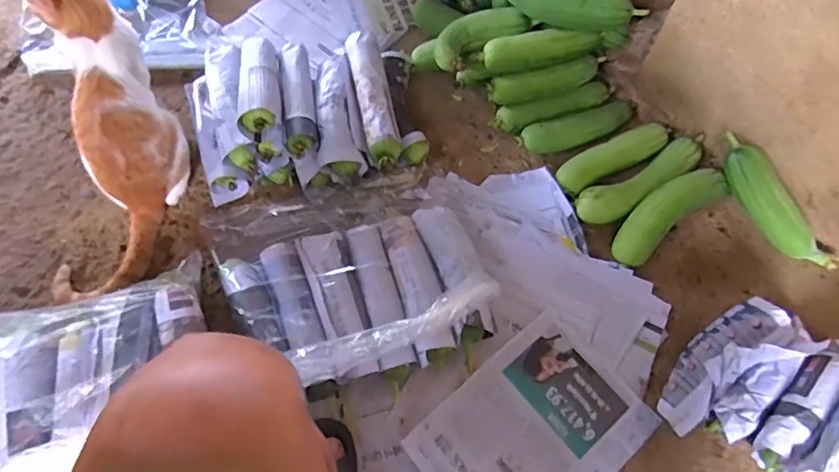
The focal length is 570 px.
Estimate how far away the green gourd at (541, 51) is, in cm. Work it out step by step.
Opposite edges: (483, 59), (600, 38)
Physical size ~ 17.5 cm
Size in pixels = sqrt((600 - 483)**2 + (59 - 38)**2) = 119 px
Depth = focal length * physical size / size in pixels = 570 * 17.5 / 119 = 83.8 cm
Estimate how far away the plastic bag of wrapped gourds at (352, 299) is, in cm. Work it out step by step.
Opposite edges: (230, 304), (478, 258)
Physical size ~ 33.9 cm
Size in pixels = sqrt((478 - 230)**2 + (304 - 258)**2) = 252 px
Depth = focal length * physical size / size in pixels = 570 * 33.9 / 252 = 76.7 cm
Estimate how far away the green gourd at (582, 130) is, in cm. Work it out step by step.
Opposite edges: (522, 144), (632, 114)
Physical size ~ 17.8 cm
Size in pixels = sqrt((632 - 522)**2 + (144 - 114)**2) = 114 px
Depth = focal length * physical size / size in pixels = 570 * 17.8 / 114 = 89.0 cm
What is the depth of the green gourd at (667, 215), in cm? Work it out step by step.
Opposite edges: (613, 257), (718, 170)
Physical size ~ 19.6 cm
Size in pixels = sqrt((718 - 613)**2 + (257 - 170)**2) = 136 px
Depth = focal length * physical size / size in pixels = 570 * 19.6 / 136 = 82.1 cm
